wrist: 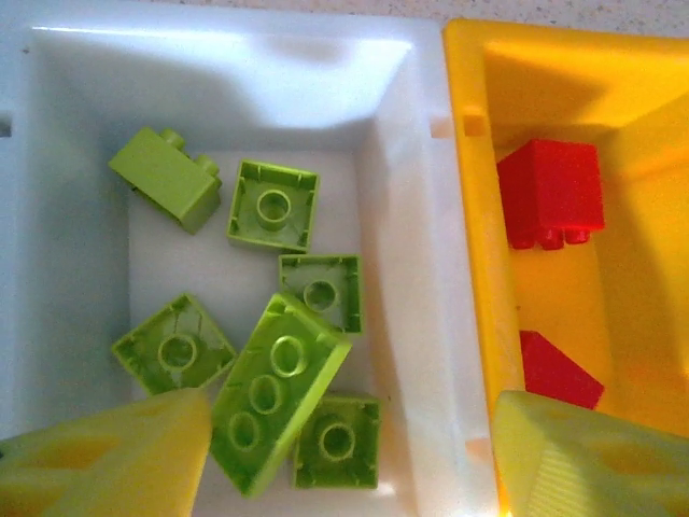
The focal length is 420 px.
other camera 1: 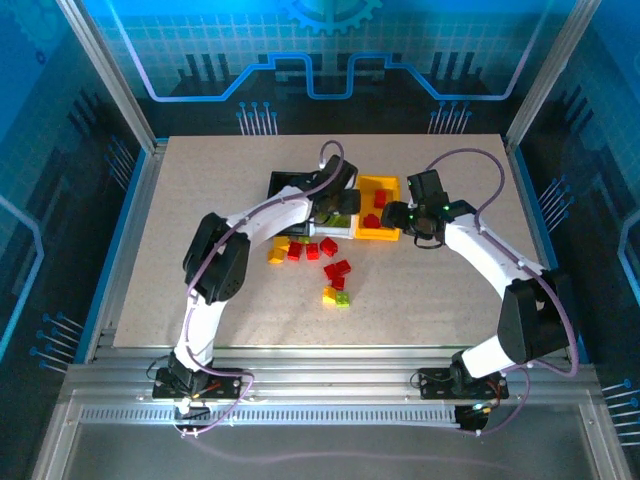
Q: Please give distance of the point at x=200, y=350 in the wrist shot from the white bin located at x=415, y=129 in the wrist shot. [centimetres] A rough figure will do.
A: About 10 cm
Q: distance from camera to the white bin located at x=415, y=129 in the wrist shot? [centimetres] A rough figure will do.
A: About 12 cm
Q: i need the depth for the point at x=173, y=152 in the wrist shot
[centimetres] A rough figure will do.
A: About 15 cm
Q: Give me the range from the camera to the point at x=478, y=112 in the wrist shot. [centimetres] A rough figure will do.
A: About 12 cm
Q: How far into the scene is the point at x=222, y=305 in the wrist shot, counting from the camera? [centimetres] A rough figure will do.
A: About 17 cm
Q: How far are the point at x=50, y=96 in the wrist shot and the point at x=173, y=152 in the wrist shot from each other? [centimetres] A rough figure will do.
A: About 4 cm
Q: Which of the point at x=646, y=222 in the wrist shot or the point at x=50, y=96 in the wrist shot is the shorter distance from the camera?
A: The point at x=50, y=96 in the wrist shot
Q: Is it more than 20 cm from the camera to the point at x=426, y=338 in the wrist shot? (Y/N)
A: N
